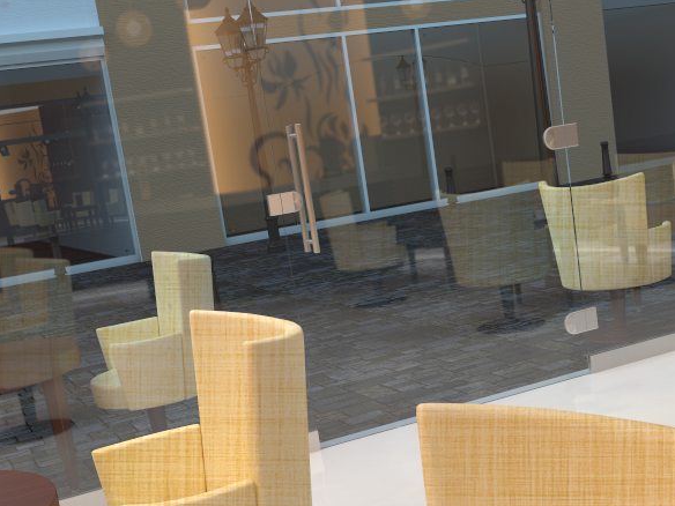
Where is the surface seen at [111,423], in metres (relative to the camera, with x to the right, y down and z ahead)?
(-0.99, 0.75, 4.51)

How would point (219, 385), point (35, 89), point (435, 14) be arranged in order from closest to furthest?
point (219, 385) < point (35, 89) < point (435, 14)

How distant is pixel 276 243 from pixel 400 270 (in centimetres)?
67

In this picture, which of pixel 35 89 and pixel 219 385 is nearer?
pixel 219 385

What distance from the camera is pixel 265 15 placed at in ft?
15.5

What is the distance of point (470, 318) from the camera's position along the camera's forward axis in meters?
5.24

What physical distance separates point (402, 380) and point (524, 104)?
156 cm

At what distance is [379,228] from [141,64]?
53.2 inches

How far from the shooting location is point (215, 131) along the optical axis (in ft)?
15.3

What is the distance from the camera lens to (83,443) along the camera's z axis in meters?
4.46

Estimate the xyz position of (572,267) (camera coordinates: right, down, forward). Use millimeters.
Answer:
(1266, 78, 5484)

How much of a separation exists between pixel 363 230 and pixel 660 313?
6.31ft

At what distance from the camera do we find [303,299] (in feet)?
15.9

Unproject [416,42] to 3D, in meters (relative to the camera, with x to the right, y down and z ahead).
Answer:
(0.39, -1.02, 5.04)

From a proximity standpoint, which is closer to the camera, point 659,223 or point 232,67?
point 232,67

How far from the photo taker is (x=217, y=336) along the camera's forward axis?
304 cm

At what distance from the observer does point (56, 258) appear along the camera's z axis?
4388 millimetres

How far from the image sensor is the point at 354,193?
4.94 metres

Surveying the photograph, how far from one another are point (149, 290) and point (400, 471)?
1363 millimetres

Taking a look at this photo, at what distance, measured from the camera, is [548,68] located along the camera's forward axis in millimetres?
5365

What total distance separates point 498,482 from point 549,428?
0.41ft

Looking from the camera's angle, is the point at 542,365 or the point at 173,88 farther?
the point at 542,365

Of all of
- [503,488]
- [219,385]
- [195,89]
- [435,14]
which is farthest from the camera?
[435,14]
